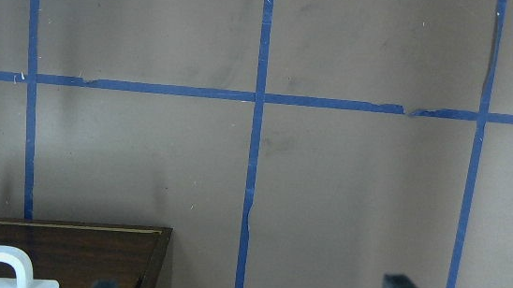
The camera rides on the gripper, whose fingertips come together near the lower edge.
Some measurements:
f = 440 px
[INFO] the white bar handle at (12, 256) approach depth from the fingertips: 7 inches.
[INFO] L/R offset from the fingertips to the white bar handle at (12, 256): Left 7 inches.
